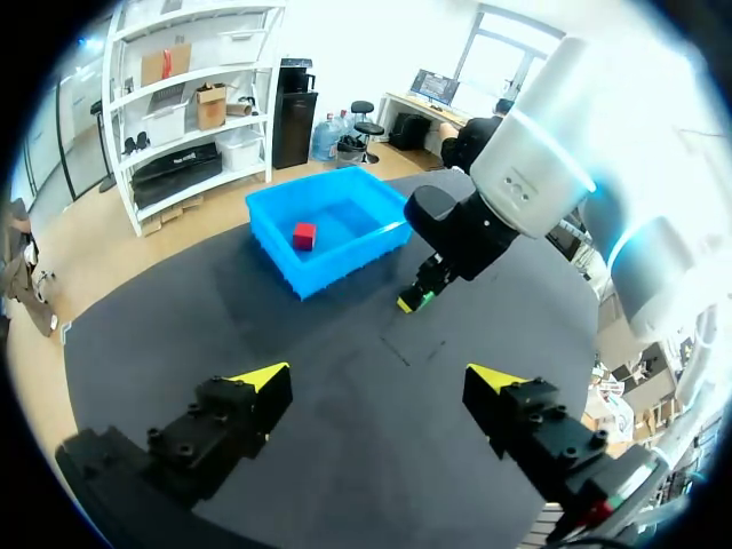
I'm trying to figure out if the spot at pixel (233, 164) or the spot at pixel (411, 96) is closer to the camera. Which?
spot at pixel (233, 164)
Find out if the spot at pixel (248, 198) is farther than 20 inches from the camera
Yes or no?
No
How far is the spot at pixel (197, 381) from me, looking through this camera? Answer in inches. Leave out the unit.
7.8
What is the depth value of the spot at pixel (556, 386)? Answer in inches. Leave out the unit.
12.0
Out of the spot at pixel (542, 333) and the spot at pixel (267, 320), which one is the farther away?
spot at pixel (542, 333)
